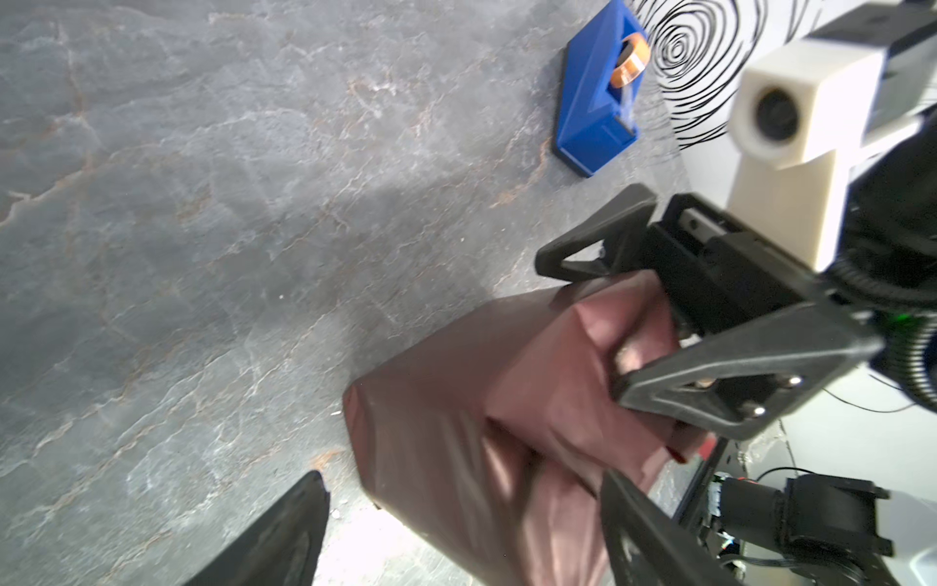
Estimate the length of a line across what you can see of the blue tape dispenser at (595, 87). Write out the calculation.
True size: about 7.8 cm
Edge pixels: (562, 83), (637, 92)
Size in pixels = sqrt((637 - 562)^2 + (92 - 83)^2) = 76 px
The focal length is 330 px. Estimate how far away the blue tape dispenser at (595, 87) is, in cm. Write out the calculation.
Depth = focal length * true size / size in pixels = 330 * 7.8 / 76 = 33.9 cm
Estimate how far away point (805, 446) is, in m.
0.59
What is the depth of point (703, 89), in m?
0.54
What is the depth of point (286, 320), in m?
0.19
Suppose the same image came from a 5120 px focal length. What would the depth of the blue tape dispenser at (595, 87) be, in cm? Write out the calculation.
Depth = focal length * true size / size in pixels = 5120 * 7.8 / 76 = 525.5 cm
